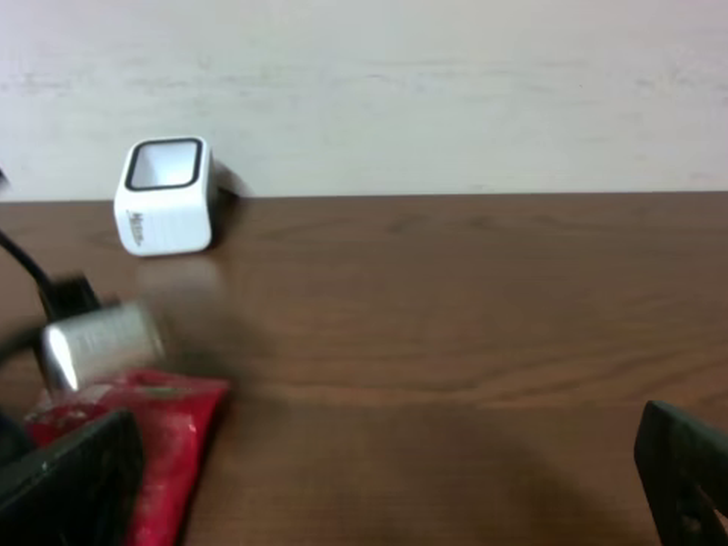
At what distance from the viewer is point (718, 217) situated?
52.4cm

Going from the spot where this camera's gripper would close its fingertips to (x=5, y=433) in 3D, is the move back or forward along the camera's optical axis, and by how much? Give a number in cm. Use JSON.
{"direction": "forward", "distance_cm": 7.0}

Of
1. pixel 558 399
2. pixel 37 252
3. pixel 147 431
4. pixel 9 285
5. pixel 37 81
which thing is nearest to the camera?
pixel 147 431

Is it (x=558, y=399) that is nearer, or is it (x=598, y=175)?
(x=558, y=399)

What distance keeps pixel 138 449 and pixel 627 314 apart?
0.39 metres

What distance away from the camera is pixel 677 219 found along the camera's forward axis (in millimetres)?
524

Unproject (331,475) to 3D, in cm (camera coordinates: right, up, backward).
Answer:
(-1.8, -11.4, -27.7)

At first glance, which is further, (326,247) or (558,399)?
(326,247)

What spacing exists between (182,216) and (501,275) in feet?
1.01

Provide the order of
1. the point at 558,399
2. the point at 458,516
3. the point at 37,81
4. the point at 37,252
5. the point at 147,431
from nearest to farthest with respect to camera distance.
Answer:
the point at 458,516, the point at 147,431, the point at 558,399, the point at 37,252, the point at 37,81

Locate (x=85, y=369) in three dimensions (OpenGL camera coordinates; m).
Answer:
(-0.106, -0.037, -0.190)

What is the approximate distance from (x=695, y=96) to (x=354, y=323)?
0.47 m

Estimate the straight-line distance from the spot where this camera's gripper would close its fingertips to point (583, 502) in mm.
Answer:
212

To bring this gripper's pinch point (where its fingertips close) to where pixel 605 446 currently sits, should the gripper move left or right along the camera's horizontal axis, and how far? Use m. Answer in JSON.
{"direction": "right", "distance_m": 0.139}

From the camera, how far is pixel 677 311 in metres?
0.39

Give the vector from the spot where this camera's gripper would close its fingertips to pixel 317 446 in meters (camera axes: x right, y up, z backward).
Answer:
(-0.030, -0.069, -0.200)

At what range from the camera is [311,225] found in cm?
54.7

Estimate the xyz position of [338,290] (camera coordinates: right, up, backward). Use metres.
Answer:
(-0.021, -0.015, -0.435)

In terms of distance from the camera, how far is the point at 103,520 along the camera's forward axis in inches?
3.34

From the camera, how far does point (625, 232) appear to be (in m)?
0.50

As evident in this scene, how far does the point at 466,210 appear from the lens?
0.56 m

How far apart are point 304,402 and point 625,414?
0.670 feet

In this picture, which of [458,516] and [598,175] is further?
[598,175]

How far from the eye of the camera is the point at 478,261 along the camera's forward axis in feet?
1.53

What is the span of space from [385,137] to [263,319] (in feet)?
0.93

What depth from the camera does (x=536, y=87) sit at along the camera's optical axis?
53.8 cm

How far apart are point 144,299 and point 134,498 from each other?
374 mm
